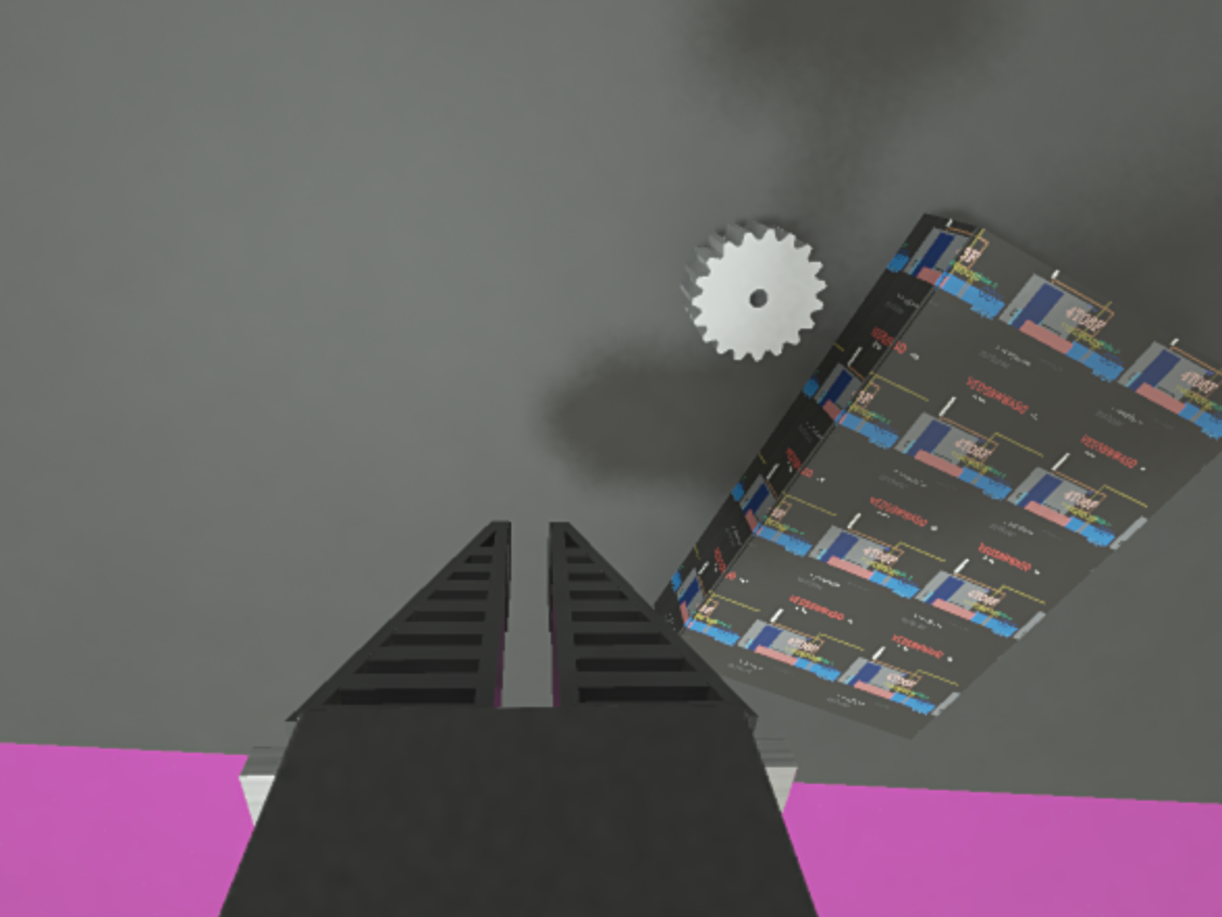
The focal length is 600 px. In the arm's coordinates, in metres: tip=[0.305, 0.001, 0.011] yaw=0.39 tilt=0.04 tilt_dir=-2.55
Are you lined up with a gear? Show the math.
Gear: at (742, 275)
Spot straight below the gripper: (538, 424)
Error right in the picture ≈ 0.063 m
Error up in the picture ≈ 0.065 m
Picture right, in the arm's axes = (cos(yaw), sin(yaw)) = (cos(0.39), sin(0.39)) = (0.925, 0.380)
Picture up, in the arm's axes = (-sin(yaw), cos(yaw)) = (-0.380, 0.925)
Move = error right × picture right + error up × picture up = 0.063 × (0.925, 0.380) + 0.065 × (-0.380, 0.925) = (0.034, 0.084) m
New position = tip + move = (0.305, 0.001) + (0.034, 0.084) = (0.339, 0.085) m
Distance to move = √(0.034² + 0.084²) = 0.091 m
Lined up (within 0.02 m)? 0.091 ≥ 0.02, so no
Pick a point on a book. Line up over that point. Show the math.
Book: at (944, 481)
Spot straight below the gripper: (538, 424)
Error right in the picture ≈ 0.145 m
Error up in the picture ≈ -0.002 m
Picture right, in the arm's axes = (cos(yaw), sin(yaw)) = (cos(0.39), sin(0.39)) = (0.925, 0.380)
Picture up, in the arm's axes = (-sin(yaw), cos(yaw)) = (-0.380, 0.925)
Move = error right × picture right + error up × picture up = 0.145 × (0.925, 0.380) + (-0.002) × (-0.380, 0.925) = (0.135, 0.053) m
New position = tip + move = (0.305, 0.001) + (0.135, 0.053) = (0.440, 0.054) m
Distance to move = √(0.135² + 0.053²) = 0.145 m
Already lined up (within 0.02 m)? 0.145 ≥ 0.02, so no
